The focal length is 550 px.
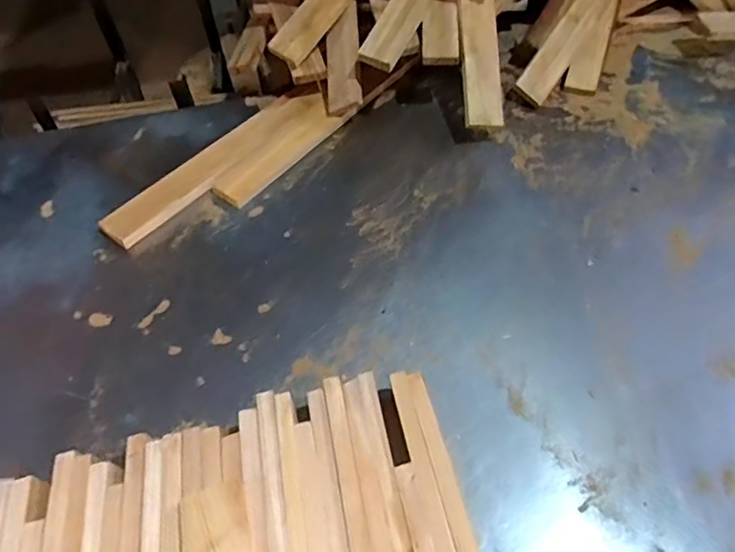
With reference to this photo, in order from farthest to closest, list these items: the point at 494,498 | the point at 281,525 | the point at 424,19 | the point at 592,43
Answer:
the point at 592,43 → the point at 424,19 → the point at 494,498 → the point at 281,525

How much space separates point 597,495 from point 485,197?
0.467 meters

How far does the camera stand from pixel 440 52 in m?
0.935

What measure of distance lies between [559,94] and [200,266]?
0.750 meters

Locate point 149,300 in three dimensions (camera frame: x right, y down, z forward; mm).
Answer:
(-309, 34, 787)

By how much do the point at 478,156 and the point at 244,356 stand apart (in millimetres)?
526

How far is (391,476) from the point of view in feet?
1.873

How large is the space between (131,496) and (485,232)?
0.582 m

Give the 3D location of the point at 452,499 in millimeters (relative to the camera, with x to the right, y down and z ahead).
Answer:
(86, 223, 555)

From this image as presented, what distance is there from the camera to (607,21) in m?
1.077

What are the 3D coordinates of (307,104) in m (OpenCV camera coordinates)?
(-0.111, -0.316, 1.000)

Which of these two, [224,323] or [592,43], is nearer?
[224,323]

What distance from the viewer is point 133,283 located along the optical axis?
31.79 inches

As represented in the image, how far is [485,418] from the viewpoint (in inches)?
26.19

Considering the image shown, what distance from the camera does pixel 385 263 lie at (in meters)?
0.816

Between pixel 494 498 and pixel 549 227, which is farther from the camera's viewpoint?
pixel 549 227

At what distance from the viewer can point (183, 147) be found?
39.27 inches

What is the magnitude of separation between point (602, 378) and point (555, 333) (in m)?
0.081

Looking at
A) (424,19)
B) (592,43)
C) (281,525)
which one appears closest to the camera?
(281,525)

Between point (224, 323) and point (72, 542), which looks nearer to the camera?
point (72, 542)

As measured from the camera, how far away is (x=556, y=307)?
0.763m

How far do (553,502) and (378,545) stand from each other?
0.692 feet

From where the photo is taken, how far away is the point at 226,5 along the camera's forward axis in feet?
7.838
